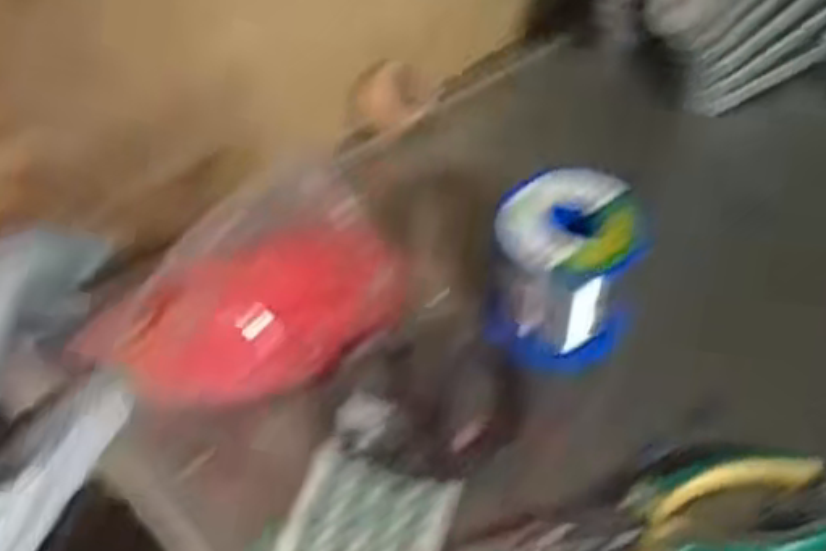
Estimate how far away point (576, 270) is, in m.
0.462
